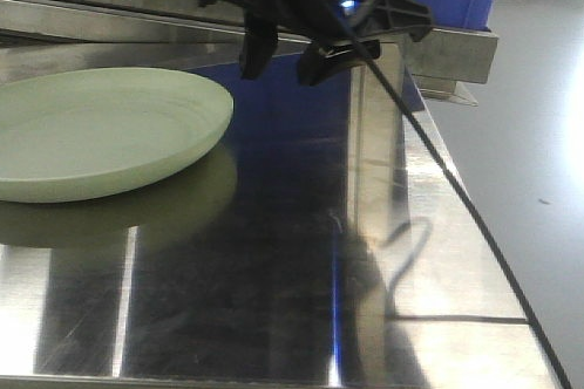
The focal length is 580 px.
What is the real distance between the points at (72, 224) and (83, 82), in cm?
20.6
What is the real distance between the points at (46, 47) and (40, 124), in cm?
39.9
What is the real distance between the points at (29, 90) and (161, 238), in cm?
22.5
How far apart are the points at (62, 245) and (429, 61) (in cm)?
57.3
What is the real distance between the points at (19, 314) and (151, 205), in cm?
12.2
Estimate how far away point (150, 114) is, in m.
0.506
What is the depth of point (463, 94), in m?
0.849
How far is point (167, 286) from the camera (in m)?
0.298
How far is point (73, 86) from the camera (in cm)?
53.3
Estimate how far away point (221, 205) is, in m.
0.419
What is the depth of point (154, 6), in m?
0.781
